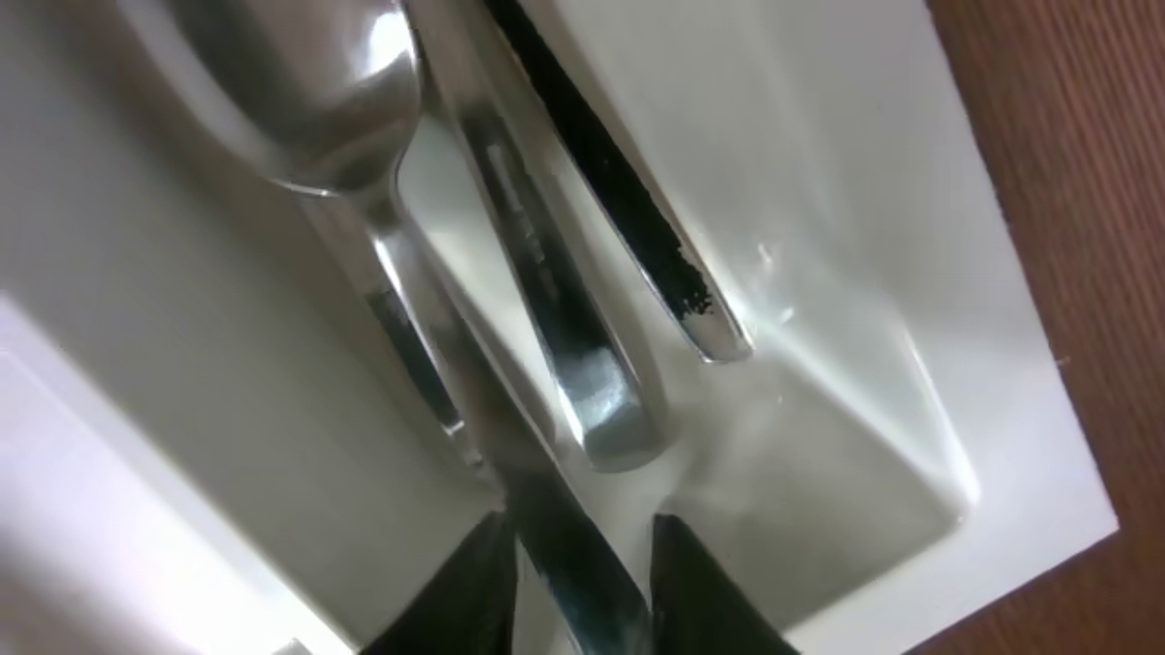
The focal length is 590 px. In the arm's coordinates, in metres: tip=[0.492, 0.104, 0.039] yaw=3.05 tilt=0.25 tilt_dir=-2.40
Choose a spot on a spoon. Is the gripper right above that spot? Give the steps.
Spoon: pixel (324, 137)
Going straight down, the gripper lands at: (550, 448)
Error right in the picture ≈ -0.041 m
Error up in the picture ≈ 0.064 m
Picture right, in the arm's axes = (cos(yaw), sin(yaw)) = (cos(3.05), sin(3.05)) = (-0.996, 0.091)
Picture up, in the arm's axes = (-sin(yaw), cos(yaw)) = (-0.091, -0.996)
Move = error right × picture right + error up × picture up = -0.041 × (-0.996, 0.091) + 0.064 × (-0.091, -0.996) = (0.035, -0.067) m
Target = tip + move = (0.492, 0.104) + (0.035, -0.067) = (0.527, 0.037) m
Distance to move = √(0.035² + (-0.067)²) = 0.076 m
Lined up (within 0.02 m)? 0.076 ≥ 0.02, so no
